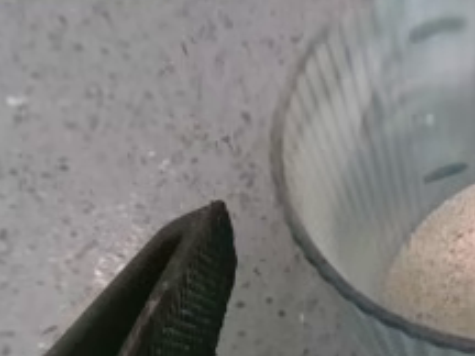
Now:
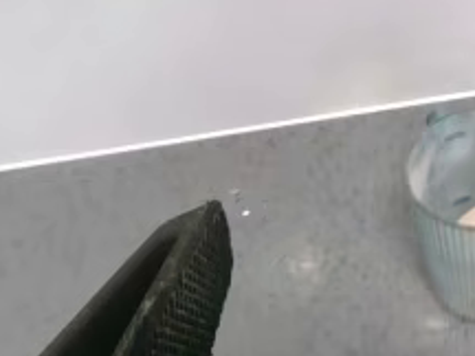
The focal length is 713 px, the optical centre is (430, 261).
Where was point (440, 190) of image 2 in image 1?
[397, 148]
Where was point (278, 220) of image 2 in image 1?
[87, 167]
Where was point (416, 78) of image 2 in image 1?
out of view
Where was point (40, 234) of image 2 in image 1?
out of view
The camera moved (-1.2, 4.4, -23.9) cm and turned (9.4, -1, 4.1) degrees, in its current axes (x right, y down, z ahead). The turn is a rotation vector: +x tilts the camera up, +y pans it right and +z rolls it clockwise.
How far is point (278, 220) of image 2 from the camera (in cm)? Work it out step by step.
Same point in image 1: (87, 167)
Lens distortion: small
Corrected for the turn = (87, 167) rotated by (-9.4, 1, -4.1) degrees = (102, 309)
Disparity in x = 102 - 278 = -176 px
Pixels from centre = 102 - 430 = -328 px
Depth = (focal length * move right - pixels from centre * move ahead) / disparity = (713 * (-1.2) - (-328) * (-23.9)) / (-176) = (-855.6 - 7839.2) / (-176) = -8694.8 / (-176) = 49.4 cm
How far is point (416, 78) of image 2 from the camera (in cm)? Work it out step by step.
Same point in image 1: out of view, so can't triangulate
Estimated depth: about 52.9 cm
